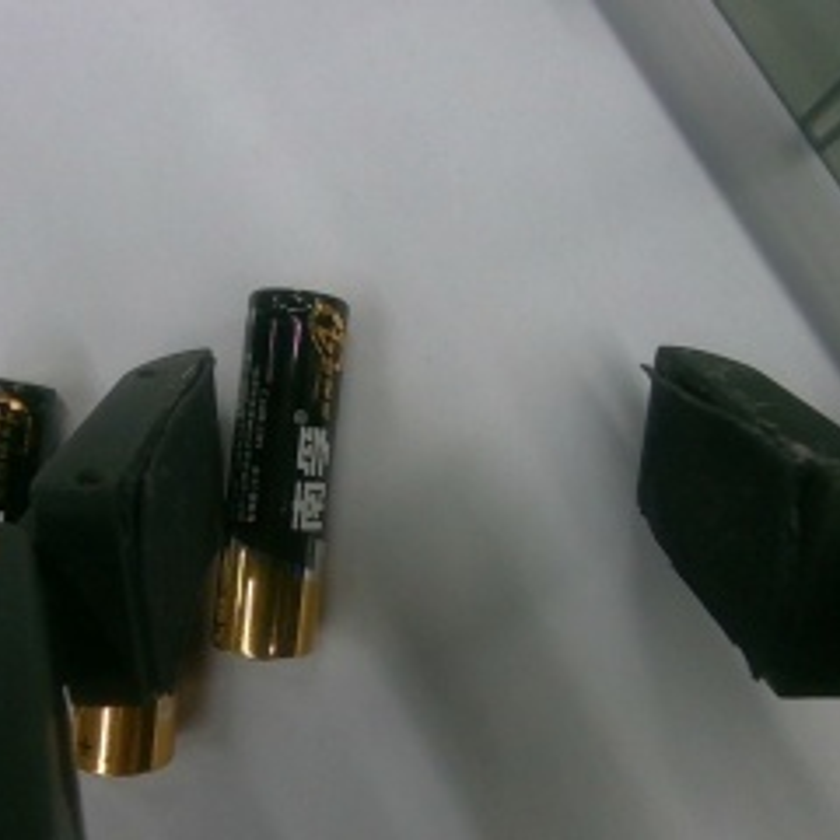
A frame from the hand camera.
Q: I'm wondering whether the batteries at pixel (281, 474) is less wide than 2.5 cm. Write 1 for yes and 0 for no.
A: 1
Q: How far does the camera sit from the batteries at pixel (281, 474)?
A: The camera sees the batteries at pixel (281, 474) at a depth of 10.0 cm.
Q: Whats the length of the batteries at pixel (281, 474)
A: The maximum extent of the batteries at pixel (281, 474) is roughly 4.9 cm.
